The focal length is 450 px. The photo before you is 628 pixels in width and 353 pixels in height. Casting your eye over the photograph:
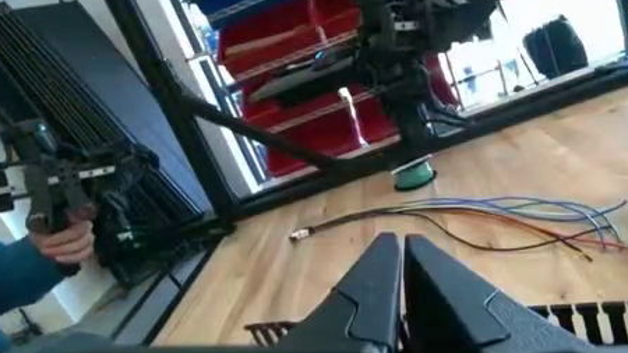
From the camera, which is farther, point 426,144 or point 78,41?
point 78,41

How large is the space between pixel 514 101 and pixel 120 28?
65.0 centimetres

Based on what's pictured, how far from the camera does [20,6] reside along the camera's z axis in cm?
272.4

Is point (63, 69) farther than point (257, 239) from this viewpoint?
Yes

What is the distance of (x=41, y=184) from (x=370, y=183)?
0.423 metres

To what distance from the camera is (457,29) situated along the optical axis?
1.935 ft

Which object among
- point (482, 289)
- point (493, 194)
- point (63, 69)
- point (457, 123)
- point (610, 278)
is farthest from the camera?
point (63, 69)

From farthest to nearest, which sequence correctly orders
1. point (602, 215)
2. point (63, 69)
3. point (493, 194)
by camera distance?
point (63, 69) → point (493, 194) → point (602, 215)

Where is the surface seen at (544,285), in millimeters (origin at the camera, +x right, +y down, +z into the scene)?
(179, 85, 333)

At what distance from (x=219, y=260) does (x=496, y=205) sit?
38.6 cm

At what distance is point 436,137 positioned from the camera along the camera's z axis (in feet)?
2.444

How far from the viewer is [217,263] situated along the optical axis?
0.647m

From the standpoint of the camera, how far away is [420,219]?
1.693ft

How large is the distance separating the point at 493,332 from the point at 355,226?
516 millimetres

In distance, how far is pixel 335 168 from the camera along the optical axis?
2.552ft

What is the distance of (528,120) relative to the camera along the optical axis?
2.293 ft

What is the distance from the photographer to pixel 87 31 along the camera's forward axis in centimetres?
289.7

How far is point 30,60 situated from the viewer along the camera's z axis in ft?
8.558

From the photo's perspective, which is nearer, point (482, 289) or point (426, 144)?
point (482, 289)

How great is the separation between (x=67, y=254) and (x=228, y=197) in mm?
276

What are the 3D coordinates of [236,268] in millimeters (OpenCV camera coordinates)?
(-99, 120, 600)

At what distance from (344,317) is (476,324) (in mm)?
19

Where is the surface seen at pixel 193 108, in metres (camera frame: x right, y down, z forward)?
(-0.206, -0.118, 0.806)
